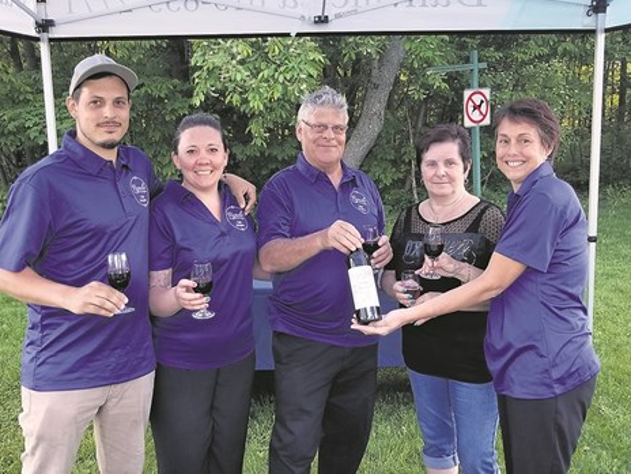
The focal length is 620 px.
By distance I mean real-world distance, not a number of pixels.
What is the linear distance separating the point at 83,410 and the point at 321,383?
1030mm

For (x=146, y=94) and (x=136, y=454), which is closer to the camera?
(x=136, y=454)

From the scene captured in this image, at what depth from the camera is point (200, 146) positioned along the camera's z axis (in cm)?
261

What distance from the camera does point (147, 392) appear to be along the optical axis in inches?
102

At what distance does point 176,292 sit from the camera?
2.41 metres

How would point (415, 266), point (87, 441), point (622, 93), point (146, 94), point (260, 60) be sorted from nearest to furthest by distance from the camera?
point (415, 266), point (87, 441), point (260, 60), point (146, 94), point (622, 93)

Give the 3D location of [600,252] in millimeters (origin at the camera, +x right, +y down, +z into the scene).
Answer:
(4506, 247, 9772)

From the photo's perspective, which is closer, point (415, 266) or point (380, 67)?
point (415, 266)

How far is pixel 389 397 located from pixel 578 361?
243 centimetres

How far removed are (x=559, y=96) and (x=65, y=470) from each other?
44.4 feet

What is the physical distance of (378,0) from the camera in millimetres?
3726

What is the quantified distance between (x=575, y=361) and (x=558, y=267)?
36cm

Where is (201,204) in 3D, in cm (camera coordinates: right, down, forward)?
(-48, -13, 261)

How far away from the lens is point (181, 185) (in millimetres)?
2634

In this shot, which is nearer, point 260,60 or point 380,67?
point 260,60

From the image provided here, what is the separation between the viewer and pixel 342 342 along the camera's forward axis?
2851mm

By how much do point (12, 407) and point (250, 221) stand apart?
2.86 m

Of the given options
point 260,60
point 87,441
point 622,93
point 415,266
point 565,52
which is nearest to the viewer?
point 415,266

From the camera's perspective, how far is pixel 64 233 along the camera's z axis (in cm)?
235

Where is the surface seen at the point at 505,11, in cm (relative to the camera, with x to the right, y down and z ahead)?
(118, -140, 385)

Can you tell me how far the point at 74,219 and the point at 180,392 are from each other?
0.84 meters

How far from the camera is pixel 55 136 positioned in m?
3.53

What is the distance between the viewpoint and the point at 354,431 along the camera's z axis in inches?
119
